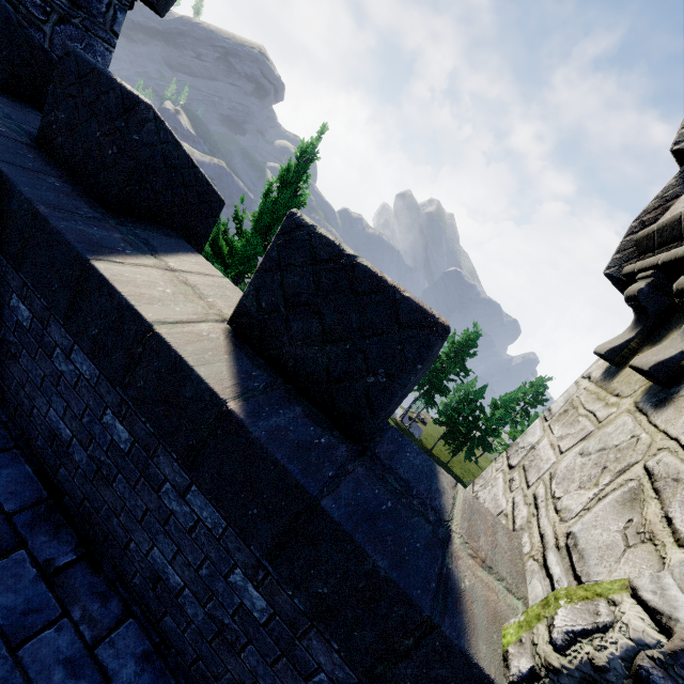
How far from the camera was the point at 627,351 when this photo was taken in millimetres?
3129

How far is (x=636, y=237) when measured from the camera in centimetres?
376

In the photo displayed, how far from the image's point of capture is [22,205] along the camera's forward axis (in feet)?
8.17

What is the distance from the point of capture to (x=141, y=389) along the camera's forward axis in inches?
83.6

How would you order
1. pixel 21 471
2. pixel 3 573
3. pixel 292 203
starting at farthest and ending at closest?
1. pixel 292 203
2. pixel 21 471
3. pixel 3 573

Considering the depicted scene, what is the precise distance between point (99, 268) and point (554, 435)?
13.2 ft

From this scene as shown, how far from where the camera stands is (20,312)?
2615mm

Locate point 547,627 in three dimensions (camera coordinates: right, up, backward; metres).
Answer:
(0.86, -1.19, -1.42)

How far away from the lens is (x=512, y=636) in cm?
156

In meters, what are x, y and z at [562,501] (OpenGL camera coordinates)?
(1.54, -1.11, -2.38)

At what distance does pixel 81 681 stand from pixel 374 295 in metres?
2.75

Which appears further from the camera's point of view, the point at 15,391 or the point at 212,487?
the point at 15,391

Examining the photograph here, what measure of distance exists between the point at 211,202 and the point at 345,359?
2783mm

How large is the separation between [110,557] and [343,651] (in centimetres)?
178

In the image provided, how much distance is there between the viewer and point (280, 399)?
2.18 metres

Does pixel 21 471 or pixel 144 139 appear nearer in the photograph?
pixel 21 471

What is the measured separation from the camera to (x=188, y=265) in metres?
3.10

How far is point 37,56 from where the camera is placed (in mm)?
4234

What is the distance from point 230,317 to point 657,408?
118 inches

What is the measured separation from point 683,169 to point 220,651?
19.6ft

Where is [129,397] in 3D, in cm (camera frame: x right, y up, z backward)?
(-135, -35, -217)

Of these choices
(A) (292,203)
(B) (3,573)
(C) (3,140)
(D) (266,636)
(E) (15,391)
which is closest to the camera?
(D) (266,636)
